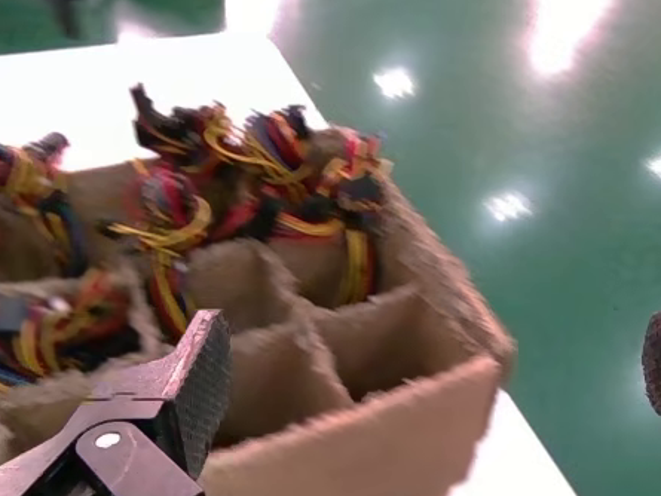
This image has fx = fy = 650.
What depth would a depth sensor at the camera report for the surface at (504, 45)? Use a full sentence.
The surface at (504, 45) has a depth from the camera of 8.7 ft.
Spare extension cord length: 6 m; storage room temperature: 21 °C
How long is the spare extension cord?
The spare extension cord is 6 m long.
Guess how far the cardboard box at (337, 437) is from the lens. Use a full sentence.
The cardboard box at (337, 437) lies at roughly 1.1 ft from the camera.
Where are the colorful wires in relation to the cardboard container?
In its compartments
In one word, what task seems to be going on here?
Sorting
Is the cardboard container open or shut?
The cardboard container is open at the top.
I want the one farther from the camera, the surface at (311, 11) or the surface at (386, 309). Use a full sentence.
Ranking the surface at (311, 11) and the surface at (386, 309) by depth, the farther comes out as the surface at (311, 11).
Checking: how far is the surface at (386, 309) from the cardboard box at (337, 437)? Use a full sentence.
The surface at (386, 309) and the cardboard box at (337, 437) sit about 0.4 ft from each other.
